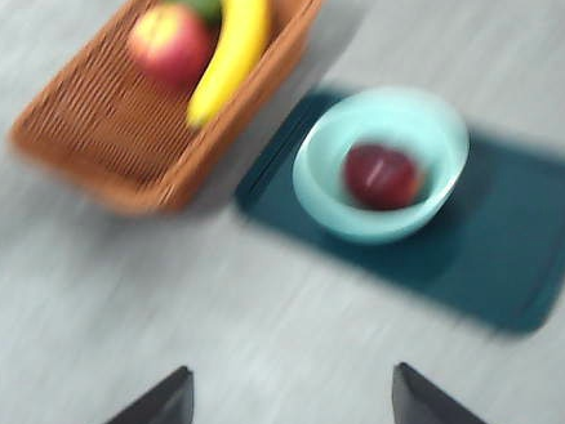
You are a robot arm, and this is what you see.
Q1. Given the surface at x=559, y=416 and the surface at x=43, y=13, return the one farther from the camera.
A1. The surface at x=43, y=13

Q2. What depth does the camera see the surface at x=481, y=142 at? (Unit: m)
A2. 0.482 m

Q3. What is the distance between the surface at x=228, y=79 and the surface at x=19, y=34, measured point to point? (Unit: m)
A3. 0.352 m

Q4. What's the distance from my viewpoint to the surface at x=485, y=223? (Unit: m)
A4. 0.442 m

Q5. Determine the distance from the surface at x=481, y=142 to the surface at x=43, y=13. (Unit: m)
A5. 0.559 m

